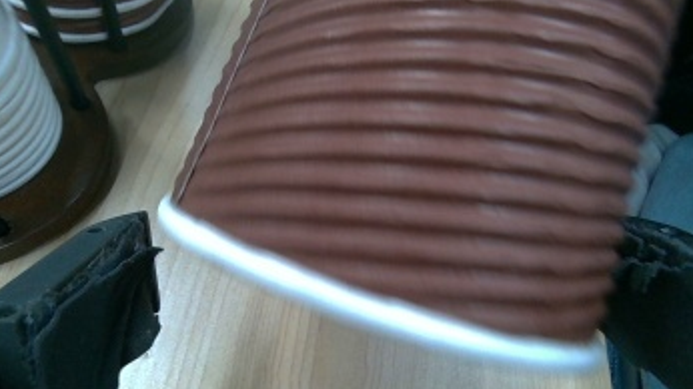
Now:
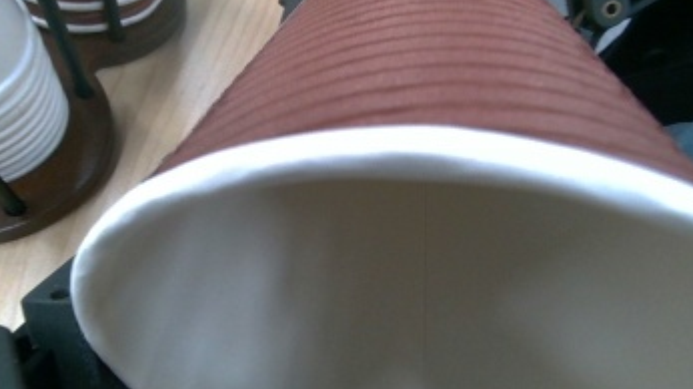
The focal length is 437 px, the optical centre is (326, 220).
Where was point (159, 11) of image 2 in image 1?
[163, 19]
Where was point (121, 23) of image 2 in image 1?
[122, 31]
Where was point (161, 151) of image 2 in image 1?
[162, 166]
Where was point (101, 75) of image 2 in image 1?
[100, 87]
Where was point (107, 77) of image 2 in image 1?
[106, 89]
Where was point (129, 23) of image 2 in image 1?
[130, 32]
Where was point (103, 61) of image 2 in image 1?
[101, 71]
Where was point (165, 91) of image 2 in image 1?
[168, 103]
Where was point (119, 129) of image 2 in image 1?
[117, 144]
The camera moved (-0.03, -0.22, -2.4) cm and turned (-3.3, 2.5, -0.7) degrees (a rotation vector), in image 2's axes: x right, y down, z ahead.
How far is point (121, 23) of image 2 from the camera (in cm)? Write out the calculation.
Same point in image 1: (122, 31)
Lens distortion: small
Without the rotation = (122, 31) rotated by (3.3, -2.5, 0.7) degrees = (95, -7)
Parallax in y = -7 − 23 = -30 px
Pixels from centre = -7 − 220 = -227 px
Depth = (focal length × move down − pixels from centre × move ahead) / parallax = (437 × (-0.22) − (-227) × (-2.4)) / (-30) = (-96.14 − 544.8) / (-30) = -640.94 / (-30) = 21.4 cm
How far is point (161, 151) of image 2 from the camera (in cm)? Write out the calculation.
Same point in image 1: (162, 166)
Lens distortion: small
Without the rotation = (162, 166) rotated by (3.3, -2.5, 0.7) degrees = (139, 137)
Parallax in x = 139 − 161 = -22 px
Pixels from centre = 139 − 326 = -187 px
Depth = (focal length × move right − pixels from centre × move ahead) / parallax = (437 × (-0.03) − (-187) × (-2.4)) / (-22) = (-13.11 − 448.8) / (-22) = -461.91 / (-22) = 21.0 cm
